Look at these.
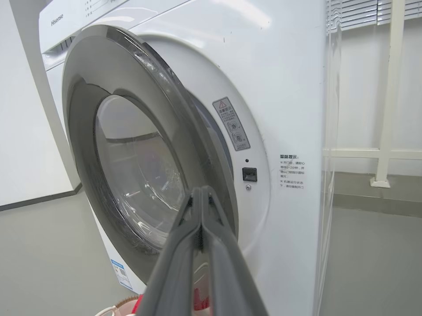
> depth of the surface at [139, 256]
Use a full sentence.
Relative to the camera, the surface at [139, 256] sits at a depth of 471 mm.
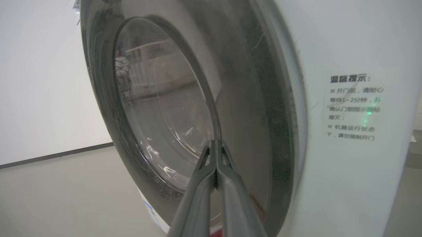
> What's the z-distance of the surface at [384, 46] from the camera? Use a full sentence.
The range from the camera to the surface at [384, 46] is 80 mm.
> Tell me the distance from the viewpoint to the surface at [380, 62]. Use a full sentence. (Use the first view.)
The distance from the camera to the surface at [380, 62] is 895 mm.
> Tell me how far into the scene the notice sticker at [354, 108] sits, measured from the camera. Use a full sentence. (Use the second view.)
The camera is separated from the notice sticker at [354, 108] by 96 mm.
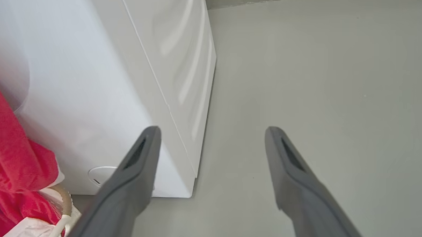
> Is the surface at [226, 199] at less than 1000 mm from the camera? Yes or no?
Yes.
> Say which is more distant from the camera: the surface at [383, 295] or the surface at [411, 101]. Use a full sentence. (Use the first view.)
Comparing the surface at [411, 101] and the surface at [383, 295], the more distant object is the surface at [411, 101].
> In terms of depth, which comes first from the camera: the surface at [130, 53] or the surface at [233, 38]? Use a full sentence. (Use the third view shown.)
Looking at the surface at [130, 53] and the surface at [233, 38], what sits nearer the lens is the surface at [130, 53].
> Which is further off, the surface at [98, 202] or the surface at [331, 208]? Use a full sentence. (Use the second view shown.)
Of the surface at [98, 202] and the surface at [331, 208], the more distant from the viewpoint is the surface at [98, 202].
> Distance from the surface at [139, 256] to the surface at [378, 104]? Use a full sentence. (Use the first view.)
From the surface at [378, 104] to the surface at [139, 256] it is 1082 mm.
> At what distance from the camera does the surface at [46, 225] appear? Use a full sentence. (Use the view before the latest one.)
From the look of it, the surface at [46, 225] is 707 mm from the camera.
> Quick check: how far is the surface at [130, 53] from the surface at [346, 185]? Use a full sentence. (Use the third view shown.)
Taking depth into account, the surface at [130, 53] and the surface at [346, 185] are 394 mm apart.
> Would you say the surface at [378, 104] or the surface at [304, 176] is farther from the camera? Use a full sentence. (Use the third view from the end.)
In terms of distance to the camera, between the surface at [378, 104] and the surface at [304, 176] the larger belongs to the surface at [378, 104].
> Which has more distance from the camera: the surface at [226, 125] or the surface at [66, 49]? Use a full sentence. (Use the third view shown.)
From the camera's viewpoint, the farther of the surface at [66, 49] and the surface at [226, 125] is the surface at [226, 125].
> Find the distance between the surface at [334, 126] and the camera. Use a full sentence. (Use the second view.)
The surface at [334, 126] has a depth from the camera of 107 mm.
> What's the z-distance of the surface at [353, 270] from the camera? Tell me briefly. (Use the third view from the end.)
The scene depth at the surface at [353, 270] is 683 mm.
